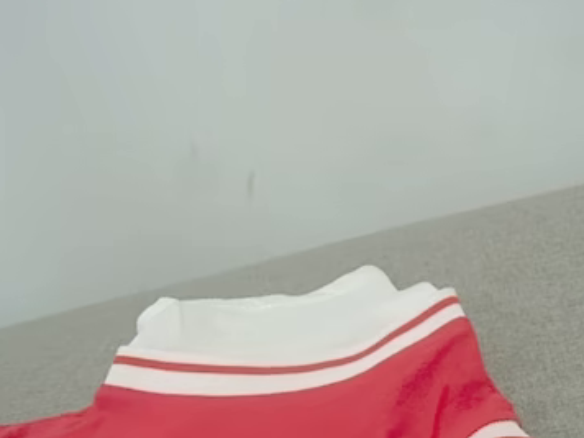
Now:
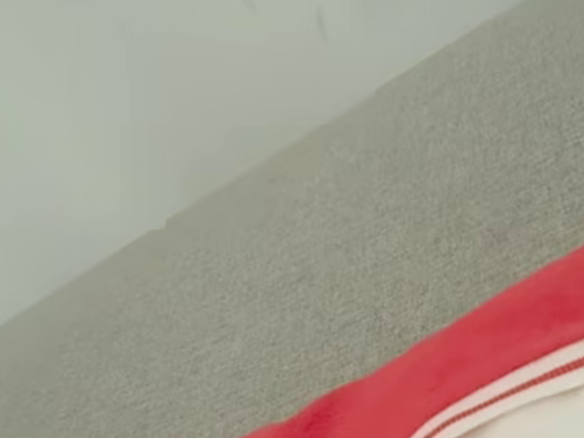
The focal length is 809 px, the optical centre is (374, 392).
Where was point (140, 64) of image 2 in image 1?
[85, 174]
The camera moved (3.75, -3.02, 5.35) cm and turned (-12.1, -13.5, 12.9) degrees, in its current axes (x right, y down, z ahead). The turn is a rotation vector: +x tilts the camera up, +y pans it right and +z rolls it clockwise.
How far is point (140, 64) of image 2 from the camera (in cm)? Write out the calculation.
Match in image 1: (85, 174)
Lens distortion: small
With the camera's turn undone = (85, 174) rotated by (12.1, 13.5, -12.9) degrees = (213, 50)
Shift in x = 213 − 140 = 73 px
Pixels from centre = 213 − 374 = -161 px
Depth = (focal length × move right − pixels from centre × move ahead) / shift = (809 × 3.75 − (-161) × 5.35) / 73 = (3033.75 − (-861.35)) / 73 = 3895.1 / 73 = 53.4 cm
